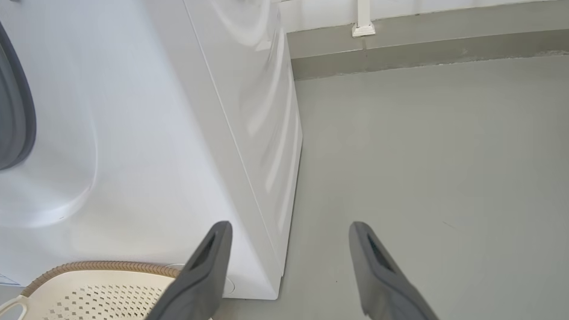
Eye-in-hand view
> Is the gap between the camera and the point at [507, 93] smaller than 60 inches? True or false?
true
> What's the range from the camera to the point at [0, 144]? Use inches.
11.4 inches
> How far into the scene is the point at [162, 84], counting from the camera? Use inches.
8.0 inches
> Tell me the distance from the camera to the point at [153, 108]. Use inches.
8.6 inches
